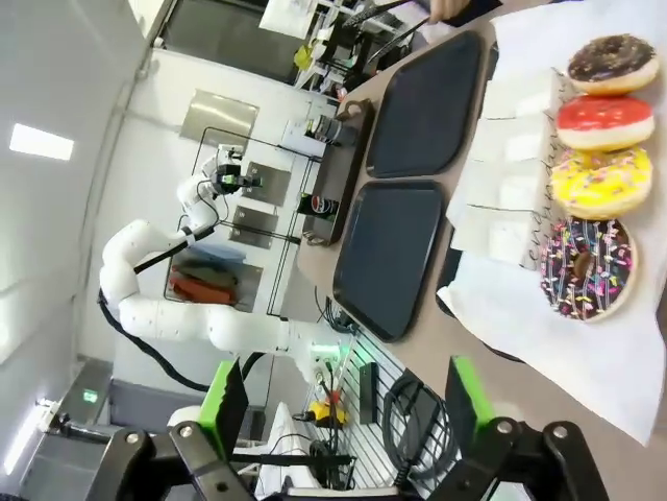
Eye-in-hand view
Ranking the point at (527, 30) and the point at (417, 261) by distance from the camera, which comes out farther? point at (417, 261)
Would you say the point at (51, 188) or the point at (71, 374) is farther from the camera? point at (71, 374)
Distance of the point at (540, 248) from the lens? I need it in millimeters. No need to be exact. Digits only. 301
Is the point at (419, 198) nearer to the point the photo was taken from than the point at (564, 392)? No.
